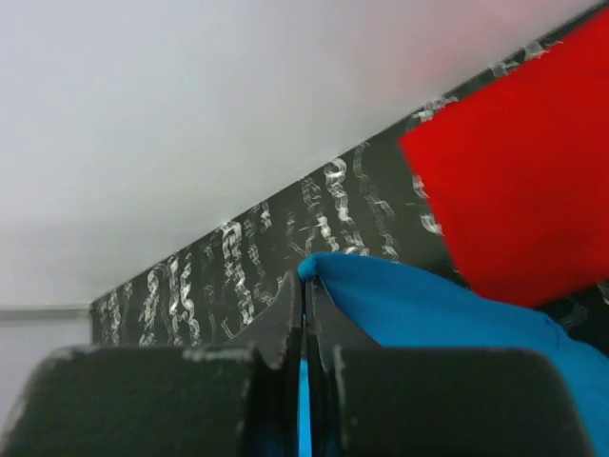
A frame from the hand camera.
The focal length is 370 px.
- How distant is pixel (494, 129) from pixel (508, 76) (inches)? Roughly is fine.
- That's roughly 2in.
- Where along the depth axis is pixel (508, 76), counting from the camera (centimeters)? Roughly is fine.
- Roughly 37cm.
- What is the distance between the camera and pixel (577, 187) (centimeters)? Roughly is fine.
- Somewhere near 31cm.
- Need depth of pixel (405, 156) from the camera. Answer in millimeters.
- Roughly 438mm from the viewpoint.
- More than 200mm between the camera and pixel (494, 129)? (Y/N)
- Y.
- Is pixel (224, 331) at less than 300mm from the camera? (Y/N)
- N.
